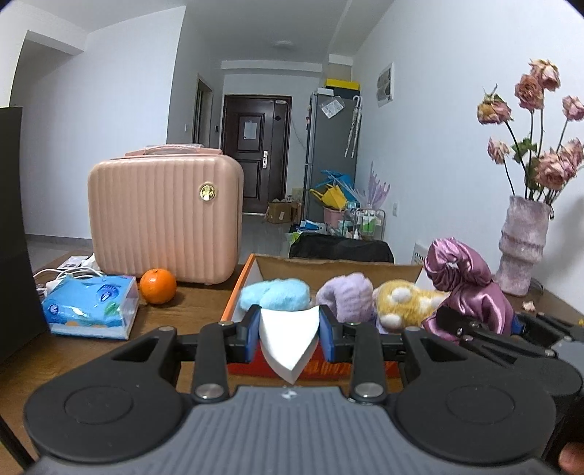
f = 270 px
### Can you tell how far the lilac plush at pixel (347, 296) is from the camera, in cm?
The range from the camera to the lilac plush at pixel (347, 296) is 33.0 centimeters.

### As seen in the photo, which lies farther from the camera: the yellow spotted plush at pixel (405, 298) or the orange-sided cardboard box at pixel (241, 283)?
When the yellow spotted plush at pixel (405, 298) and the orange-sided cardboard box at pixel (241, 283) are compared by camera distance, the farther is the orange-sided cardboard box.

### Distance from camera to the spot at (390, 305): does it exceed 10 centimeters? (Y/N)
Y

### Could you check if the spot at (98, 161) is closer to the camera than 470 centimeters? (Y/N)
Y

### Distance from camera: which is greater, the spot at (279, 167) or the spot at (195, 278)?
From the camera's viewpoint, the farther of the spot at (279, 167) and the spot at (195, 278) is the spot at (279, 167).

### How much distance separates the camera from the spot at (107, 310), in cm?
The scene depth at the spot at (107, 310) is 29.3 centimeters.

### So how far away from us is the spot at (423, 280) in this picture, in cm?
In this image, the depth of the spot at (423, 280) is roughly 47.0 centimeters.

